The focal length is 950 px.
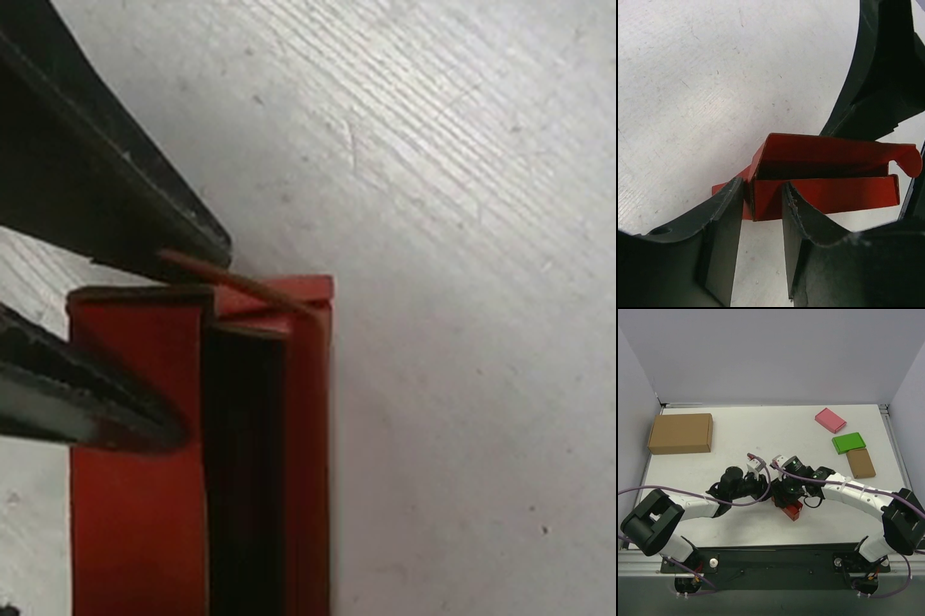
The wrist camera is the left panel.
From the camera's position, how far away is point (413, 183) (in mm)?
213

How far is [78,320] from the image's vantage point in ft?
0.49

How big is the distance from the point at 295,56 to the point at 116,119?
0.301 feet

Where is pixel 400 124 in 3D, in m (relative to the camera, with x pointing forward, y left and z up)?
(0.213, -0.020, 0.041)

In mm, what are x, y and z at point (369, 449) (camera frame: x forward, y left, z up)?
(217, -13, -31)

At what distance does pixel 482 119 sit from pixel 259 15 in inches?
2.16

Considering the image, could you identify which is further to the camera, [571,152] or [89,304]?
[571,152]

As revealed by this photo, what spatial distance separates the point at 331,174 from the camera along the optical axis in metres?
0.21

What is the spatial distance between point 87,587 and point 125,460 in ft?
0.07

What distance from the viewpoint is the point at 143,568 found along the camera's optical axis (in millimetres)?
139

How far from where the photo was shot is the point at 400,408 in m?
0.22

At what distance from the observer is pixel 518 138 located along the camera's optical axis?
211 millimetres

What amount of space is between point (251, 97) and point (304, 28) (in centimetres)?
1.9

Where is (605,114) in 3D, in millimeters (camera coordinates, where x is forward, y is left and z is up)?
(209, -61, 41)

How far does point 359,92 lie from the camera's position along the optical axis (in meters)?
0.21

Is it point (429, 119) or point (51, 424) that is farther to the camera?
point (429, 119)

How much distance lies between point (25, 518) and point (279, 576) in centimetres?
10.8

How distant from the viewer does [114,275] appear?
0.22 metres

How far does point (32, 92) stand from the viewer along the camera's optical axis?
118 millimetres

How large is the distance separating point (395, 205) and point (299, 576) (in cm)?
9.7
